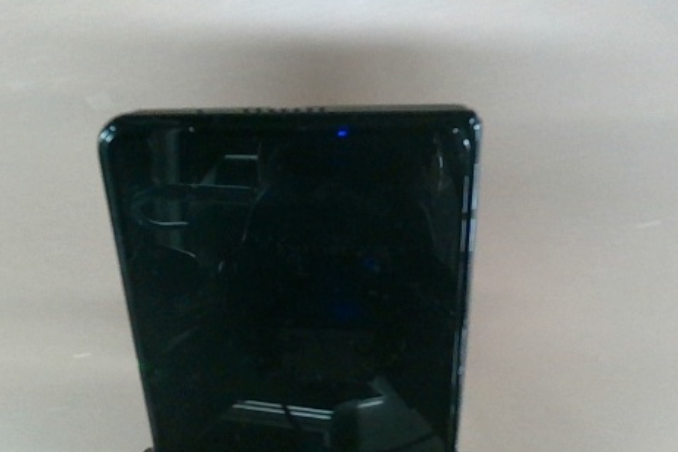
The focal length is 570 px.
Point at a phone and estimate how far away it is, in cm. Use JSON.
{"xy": [296, 242], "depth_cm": 10.8}
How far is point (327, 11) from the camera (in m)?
0.19
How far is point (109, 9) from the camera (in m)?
0.19
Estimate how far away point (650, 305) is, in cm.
23.1
